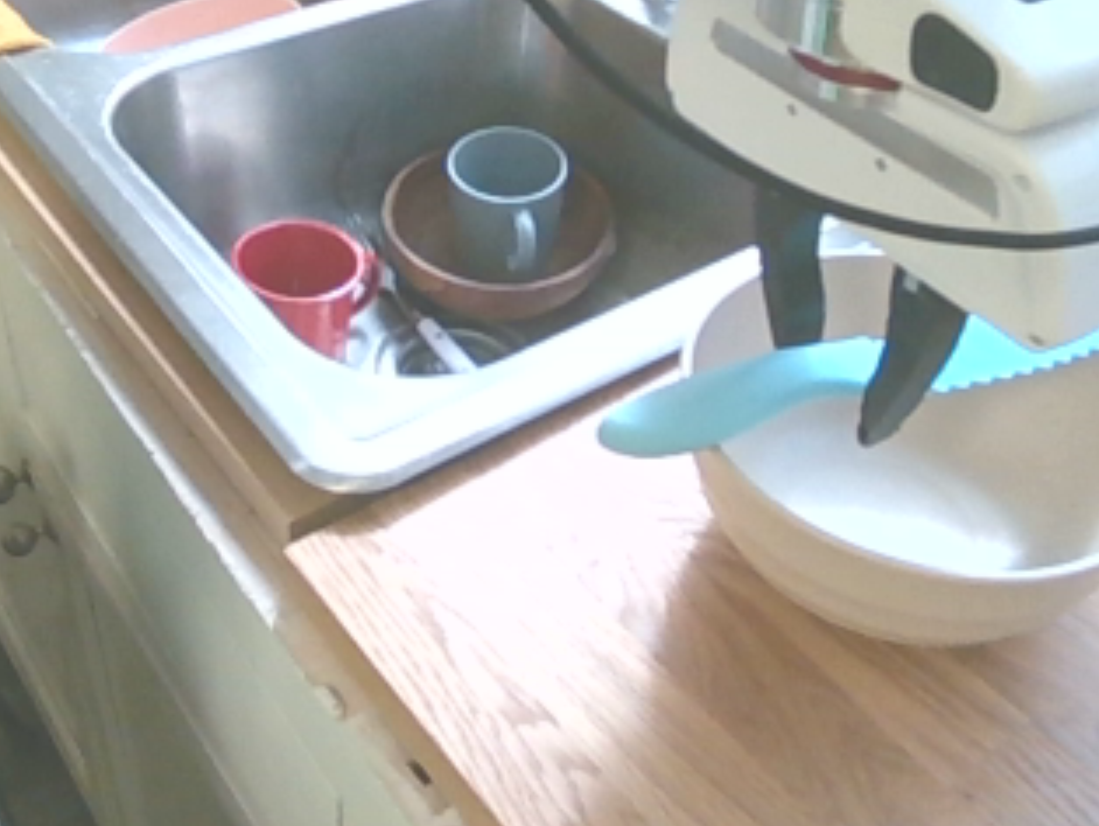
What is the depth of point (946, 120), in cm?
41.0
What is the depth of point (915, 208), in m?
0.45
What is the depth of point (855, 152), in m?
0.47
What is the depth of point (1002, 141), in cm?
39.4
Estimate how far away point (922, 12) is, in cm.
39.7
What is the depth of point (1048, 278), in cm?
40.2
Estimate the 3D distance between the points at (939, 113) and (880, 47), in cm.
2.6
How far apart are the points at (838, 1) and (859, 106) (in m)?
0.06
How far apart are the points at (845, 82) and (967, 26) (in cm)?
6.1
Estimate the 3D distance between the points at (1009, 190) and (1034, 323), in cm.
4.2
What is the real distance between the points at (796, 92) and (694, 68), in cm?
6.1
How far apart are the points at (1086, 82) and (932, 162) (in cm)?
6.4
